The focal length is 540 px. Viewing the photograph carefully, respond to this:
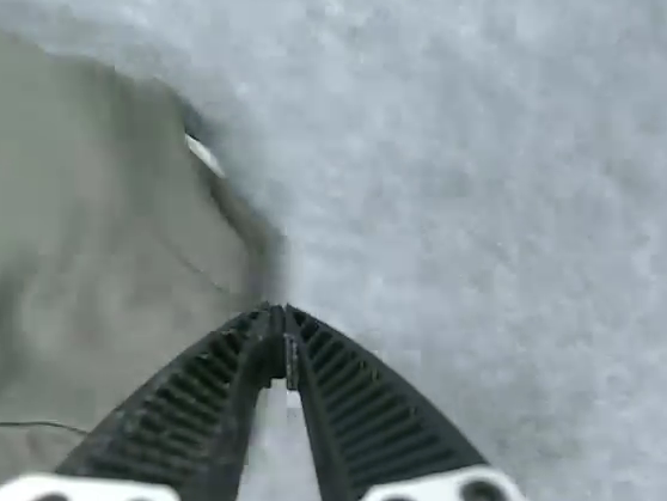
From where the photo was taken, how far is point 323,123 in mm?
191

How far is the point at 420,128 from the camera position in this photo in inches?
7.81

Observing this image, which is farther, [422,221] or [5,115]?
[422,221]

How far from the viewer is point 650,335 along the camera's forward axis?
23.4 centimetres

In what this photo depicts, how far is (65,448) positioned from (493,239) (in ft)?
0.58

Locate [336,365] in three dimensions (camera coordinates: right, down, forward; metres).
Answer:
(0.001, 0.024, 0.112)

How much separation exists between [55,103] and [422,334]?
15.2 centimetres

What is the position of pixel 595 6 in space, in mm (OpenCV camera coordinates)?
(97, -90, 203)

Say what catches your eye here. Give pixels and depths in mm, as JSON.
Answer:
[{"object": "dark olive shirt", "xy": [75, 268], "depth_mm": 181}]

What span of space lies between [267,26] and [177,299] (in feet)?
0.32

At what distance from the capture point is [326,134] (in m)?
0.19

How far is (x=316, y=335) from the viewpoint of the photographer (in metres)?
0.12

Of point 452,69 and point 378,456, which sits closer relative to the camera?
point 378,456

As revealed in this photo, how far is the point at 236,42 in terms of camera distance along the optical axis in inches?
7.09

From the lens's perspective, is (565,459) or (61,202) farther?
(565,459)

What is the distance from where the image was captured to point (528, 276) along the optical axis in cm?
21.8

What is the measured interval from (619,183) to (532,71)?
58 millimetres

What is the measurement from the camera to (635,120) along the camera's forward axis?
0.21 m
